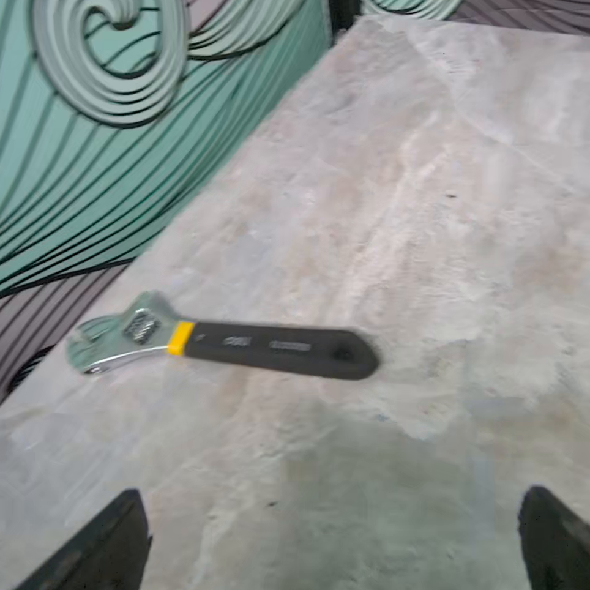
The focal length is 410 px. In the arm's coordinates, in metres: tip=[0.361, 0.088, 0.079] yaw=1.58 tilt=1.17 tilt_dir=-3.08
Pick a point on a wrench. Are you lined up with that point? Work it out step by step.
Wrench: pixel (234, 342)
Spot straight below the gripper: (352, 560)
Error right in the picture ≈ -0.053 m
Error up in the picture ≈ 0.082 m
Picture right, in the arm's axes = (cos(yaw), sin(yaw)) = (cos(1.58), sin(1.58)) = (-0.009, 1.000)
Picture up, in the arm's axes = (-sin(yaw), cos(yaw)) = (-1.000, -0.009)
Move = error right × picture right + error up × picture up = -0.053 × (-0.009, 1.000) + 0.082 × (-1.000, -0.009) = (-0.082, -0.054) m
New position = tip + move = (0.361, 0.088) + (-0.082, -0.054) = (0.279, 0.034) m
Distance to move = √((-0.082)² + (-0.054)²) = 0.098 m
Lined up (within 0.02 m)? 0.098 ≥ 0.02, so no
